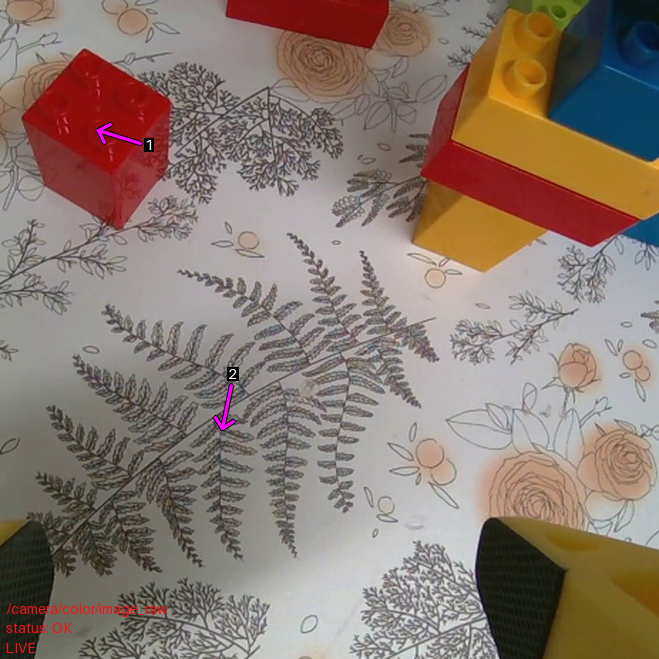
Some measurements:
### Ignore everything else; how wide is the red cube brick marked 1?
About 5.0 centimeters across.

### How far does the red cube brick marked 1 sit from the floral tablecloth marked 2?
About 10.0 centimeters, straight-line.

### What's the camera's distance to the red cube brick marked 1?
I'd estimate 16.2 centimeters.

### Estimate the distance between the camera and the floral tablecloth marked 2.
I'd say 18.5 centimeters.

